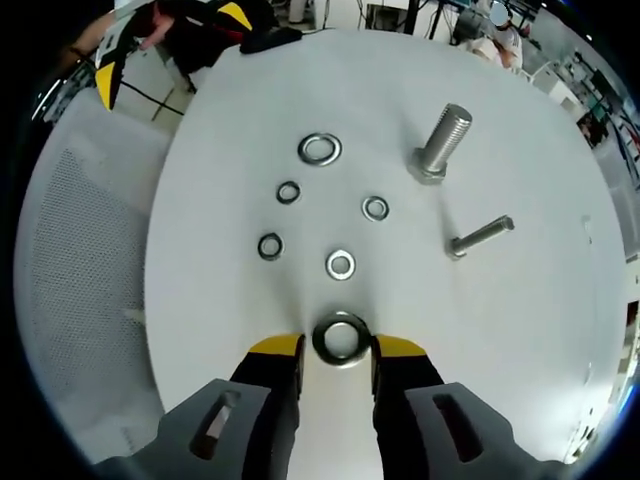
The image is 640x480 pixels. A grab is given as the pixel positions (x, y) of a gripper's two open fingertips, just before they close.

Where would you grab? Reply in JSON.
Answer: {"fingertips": [[411, 115], [473, 174]]}

